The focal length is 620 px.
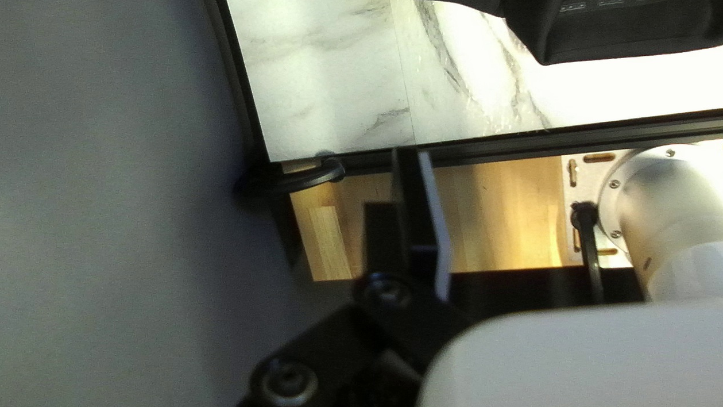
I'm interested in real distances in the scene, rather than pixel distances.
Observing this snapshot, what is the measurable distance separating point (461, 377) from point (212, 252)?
0.544 meters

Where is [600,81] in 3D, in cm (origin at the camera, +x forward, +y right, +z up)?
(56.3, 21.5, 11.0)

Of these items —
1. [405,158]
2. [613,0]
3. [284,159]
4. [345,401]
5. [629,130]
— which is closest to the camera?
[345,401]

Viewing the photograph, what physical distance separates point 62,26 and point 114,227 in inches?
5.77

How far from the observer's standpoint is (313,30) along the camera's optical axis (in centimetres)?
58.6

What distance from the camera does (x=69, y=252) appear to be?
0.407 metres

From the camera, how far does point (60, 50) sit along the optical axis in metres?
0.409

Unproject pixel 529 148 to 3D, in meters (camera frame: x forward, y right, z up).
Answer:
(0.596, 0.159, 0.053)

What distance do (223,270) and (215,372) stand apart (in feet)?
0.315

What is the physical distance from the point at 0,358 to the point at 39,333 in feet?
0.103

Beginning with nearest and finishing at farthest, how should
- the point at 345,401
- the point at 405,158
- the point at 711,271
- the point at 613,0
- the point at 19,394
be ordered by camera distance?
1. the point at 345,401
2. the point at 405,158
3. the point at 19,394
4. the point at 711,271
5. the point at 613,0

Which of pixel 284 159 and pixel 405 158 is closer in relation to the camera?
pixel 405 158

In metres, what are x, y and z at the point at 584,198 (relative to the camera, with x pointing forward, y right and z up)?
(0.623, 0.220, 0.005)

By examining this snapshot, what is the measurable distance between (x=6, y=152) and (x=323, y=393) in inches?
13.50

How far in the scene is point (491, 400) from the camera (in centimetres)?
6.9

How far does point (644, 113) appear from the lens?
569 millimetres

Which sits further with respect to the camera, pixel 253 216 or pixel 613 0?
pixel 253 216

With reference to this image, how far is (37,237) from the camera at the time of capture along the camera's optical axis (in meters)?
0.381

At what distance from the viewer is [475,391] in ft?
0.231

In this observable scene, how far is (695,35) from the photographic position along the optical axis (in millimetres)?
519

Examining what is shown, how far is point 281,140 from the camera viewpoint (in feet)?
2.131

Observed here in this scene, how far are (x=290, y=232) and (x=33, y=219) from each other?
368mm
